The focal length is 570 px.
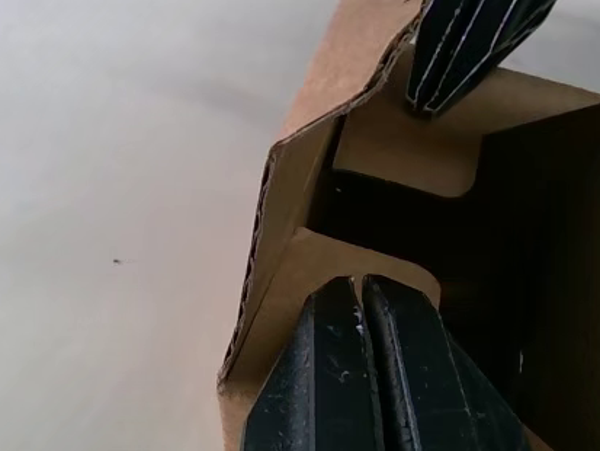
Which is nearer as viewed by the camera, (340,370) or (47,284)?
(340,370)

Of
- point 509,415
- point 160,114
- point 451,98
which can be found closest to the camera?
point 509,415

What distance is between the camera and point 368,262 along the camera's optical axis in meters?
0.106

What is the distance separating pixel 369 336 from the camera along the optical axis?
75 mm

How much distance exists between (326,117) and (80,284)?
4.25 inches

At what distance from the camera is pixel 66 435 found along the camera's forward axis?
0.431ft

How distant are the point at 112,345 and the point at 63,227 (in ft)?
0.144

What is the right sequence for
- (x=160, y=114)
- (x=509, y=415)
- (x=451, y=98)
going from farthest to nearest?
(x=160, y=114) > (x=451, y=98) > (x=509, y=415)

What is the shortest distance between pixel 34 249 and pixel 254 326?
9.9 cm

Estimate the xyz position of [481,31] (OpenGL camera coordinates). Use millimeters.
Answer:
(36, 39, -115)

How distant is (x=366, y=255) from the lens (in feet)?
0.351

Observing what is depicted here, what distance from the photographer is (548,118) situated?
0.434 ft

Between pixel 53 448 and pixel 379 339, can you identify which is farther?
pixel 53 448

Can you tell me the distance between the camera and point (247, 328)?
9.4cm

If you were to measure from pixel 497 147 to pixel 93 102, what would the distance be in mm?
139

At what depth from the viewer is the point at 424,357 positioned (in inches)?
2.65

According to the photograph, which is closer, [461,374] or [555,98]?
[461,374]

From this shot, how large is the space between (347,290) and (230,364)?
2.3 centimetres

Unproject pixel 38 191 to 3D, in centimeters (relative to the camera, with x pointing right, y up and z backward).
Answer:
(-8.1, 1.1, -17.9)

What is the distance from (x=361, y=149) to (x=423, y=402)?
8.1 centimetres

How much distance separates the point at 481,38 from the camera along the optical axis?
115 mm

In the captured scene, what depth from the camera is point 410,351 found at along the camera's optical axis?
6.8 centimetres

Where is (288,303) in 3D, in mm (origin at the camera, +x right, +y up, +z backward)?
(-2, -13, -98)
